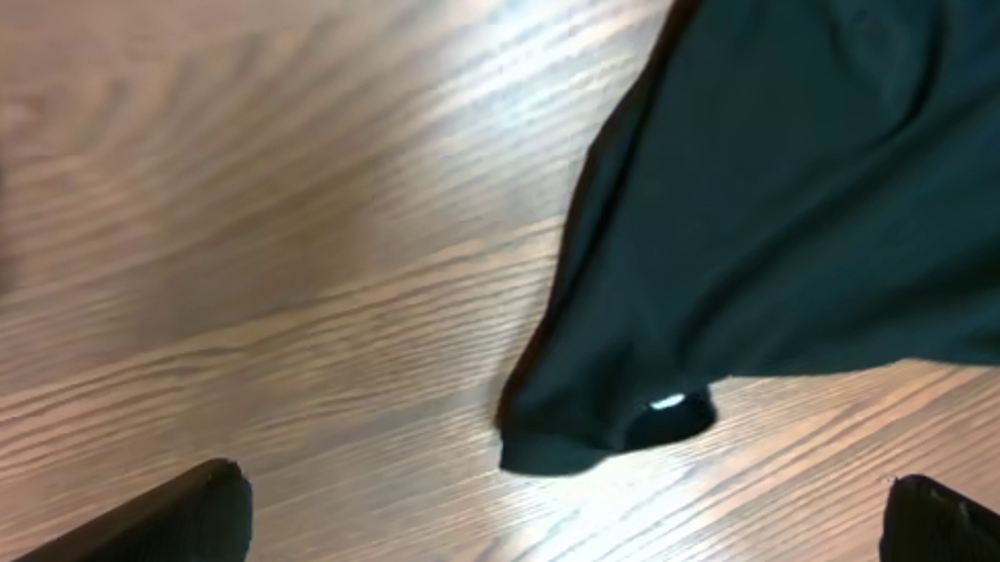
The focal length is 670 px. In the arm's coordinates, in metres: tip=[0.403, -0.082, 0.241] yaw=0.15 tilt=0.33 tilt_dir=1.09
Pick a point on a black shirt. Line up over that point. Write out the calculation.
Black shirt: pixel (902, 178)
Where the gripper would land: (473, 236)
Offset right in the image ≈ 0.236 m
Offset up in the image ≈ 0.028 m
Image right, in the arm's axes = (cos(yaw), sin(yaw)) = (cos(0.15), sin(0.15)) = (0.989, 0.149)
Image up, in the arm's axes = (-sin(yaw), cos(yaw)) = (-0.149, 0.989)
Move = offset right * image right + offset up * image up = 0.236 * (0.989, 0.149) + 0.028 * (-0.149, 0.989) = (0.229, 0.063) m
New position = tip + move = (0.403, -0.082) + (0.229, 0.063) = (0.632, -0.019) m
Length of the move = sqrt(0.229^2 + 0.063^2) = 0.238 m
Lined up to begin with (within 0.02 m)? 0.238 >= 0.02, so no
